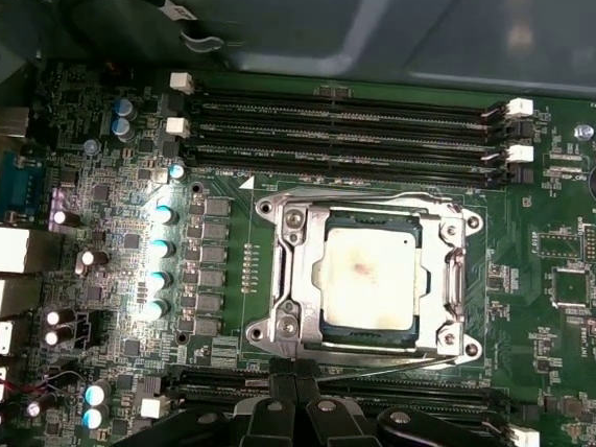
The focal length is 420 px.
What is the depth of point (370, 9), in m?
0.146
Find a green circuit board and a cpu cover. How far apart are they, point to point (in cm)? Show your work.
Green circuit board: pixel (54, 101), depth ≈ 19.3 cm
Cpu cover: pixel (316, 226), depth ≈ 17.9 cm
Gap across the image ≈ 13.4 cm
Depth gap = 19.3 − 17.9 = 1.4 cm
Total distance = √(gap across the image² + depth gap²) = √(13.4² + 1.4²) = 13.5 cm
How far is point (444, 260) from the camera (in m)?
0.178
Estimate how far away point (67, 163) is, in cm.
18.9
